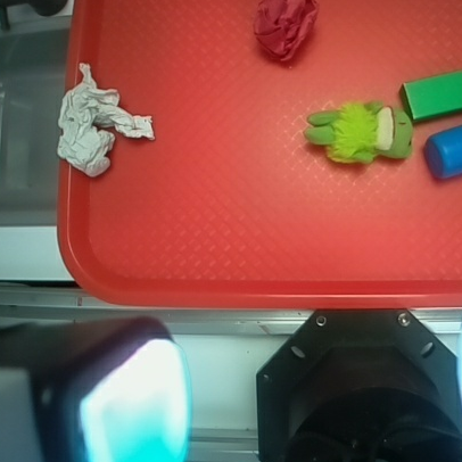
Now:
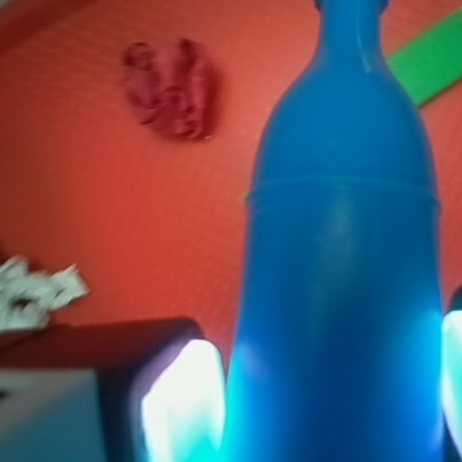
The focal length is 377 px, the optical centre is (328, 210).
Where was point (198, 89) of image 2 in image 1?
[305, 27]
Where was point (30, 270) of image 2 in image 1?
[118, 105]
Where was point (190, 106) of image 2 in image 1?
[293, 37]
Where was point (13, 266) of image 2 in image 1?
[111, 94]
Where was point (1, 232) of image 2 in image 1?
[107, 73]
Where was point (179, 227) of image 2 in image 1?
[243, 118]
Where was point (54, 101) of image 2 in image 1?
[192, 3]
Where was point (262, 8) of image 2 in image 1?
[358, 4]
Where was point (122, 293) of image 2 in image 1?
[179, 148]
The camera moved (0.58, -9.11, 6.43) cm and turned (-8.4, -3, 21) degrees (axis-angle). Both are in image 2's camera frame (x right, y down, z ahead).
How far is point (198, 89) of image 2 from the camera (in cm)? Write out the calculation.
Match in image 1: (305, 27)
Lens distortion: small
Without the rotation = (305, 27) rotated by (8.4, 3, -21) degrees = (244, -25)
Shift in y = -25 - 89 = -114 px
Pixels from centre = -25 - 210 = -235 px
Depth = (focal length × move down - pixels from centre × move ahead) / shift = (377 × (-9.11) - (-235) × 6.43) / (-114) = (-3434.47 - (-1511.05)) / (-114) = -1923.42 / (-114) = 16.9 cm
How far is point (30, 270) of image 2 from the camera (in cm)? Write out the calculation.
Match in image 1: (118, 105)
Lens distortion: too large to triangulate
Estimated depth ≈ 20.7 cm
